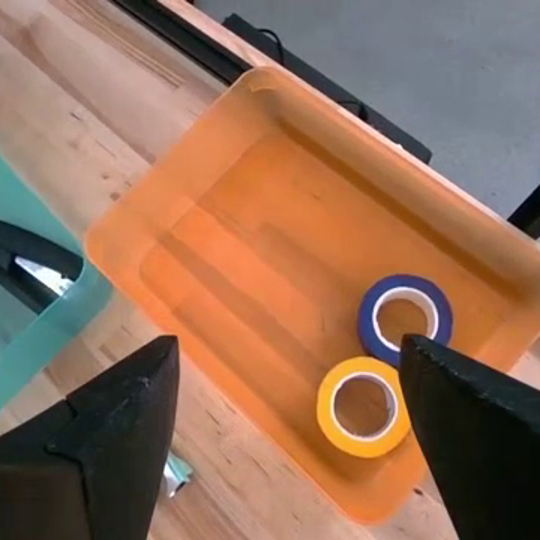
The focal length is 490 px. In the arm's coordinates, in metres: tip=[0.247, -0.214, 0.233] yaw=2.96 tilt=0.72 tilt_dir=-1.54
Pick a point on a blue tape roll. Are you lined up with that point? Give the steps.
Blue tape roll: pixel (405, 317)
Where the gripper would land if lowered vertically: (329, 413)
Gap right in the picture ≈ 0.056 m
Gap up in the picture ≈ 0.066 m
Picture right, in the arm's axes = (cos(yaw), sin(yaw)) = (cos(2.96), sin(2.96)) = (-0.984, 0.181)
Picture up, in the arm's axes = (-sin(yaw), cos(yaw)) = (-0.181, -0.984)
Move = gap right × picture right + gap up × picture up = 0.056 × (-0.984, 0.181) + 0.066 × (-0.181, -0.984) = (-0.067, -0.055) m
New position = tip + move = (0.247, -0.214) + (-0.067, -0.055) = (0.180, -0.269) m
Length of the move = √((-0.067)² + (-0.055)²) = 0.087 m
Lined up (within 0.02 m)? 0.087 ≥ 0.02, so no
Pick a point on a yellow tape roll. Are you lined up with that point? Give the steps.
Yellow tape roll: pixel (365, 405)
Where the gripper would land if lowered vertically: (329, 413)
Gap right in the picture ≈ 0.023 m
Gap up in the picture ≈ 0.006 m
Picture right, in the arm's axes = (cos(yaw), sin(yaw)) = (cos(2.96), sin(2.96)) = (-0.984, 0.181)
Picture up, in the arm's axes = (-sin(yaw), cos(yaw)) = (-0.181, -0.984)
Move = gap right × picture right + gap up × picture up = 0.023 × (-0.984, 0.181) + 0.006 × (-0.181, -0.984) = (-0.024, -0.002) m
New position = tip + move = (0.247, -0.214) + (-0.024, -0.002) = (0.223, -0.216) m
Length of the move = √((-0.024)² + (-0.002)²) = 0.024 m
Lined up (within 0.02 m)? 0.024 ≥ 0.02, so no
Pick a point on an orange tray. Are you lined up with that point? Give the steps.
Orange tray: pixel (213, 261)
Where the gripper would land if lowered vertically: (329, 413)
Gap right in the picture ≈ -0.083 m
Gap up in the picture ≈ 0.116 m
Picture right, in the arm's axes = (cos(yaw), sin(yaw)) = (cos(2.96), sin(2.96)) = (-0.984, 0.181)
Picture up, in the arm's axes = (-sin(yaw), cos(yaw)) = (-0.181, -0.984)
Move = gap right × picture right + gap up × picture up = -0.083 × (-0.984, 0.181) + 0.116 × (-0.181, -0.984) = (0.061, -0.129) m
New position = tip + move = (0.247, -0.214) + (0.061, -0.129) = (0.308, -0.343) m
Length of the move = √(0.061² + (-0.129)²) = 0.143 m
Lined up (within 0.02 m)? 0.143 ≥ 0.02, so no
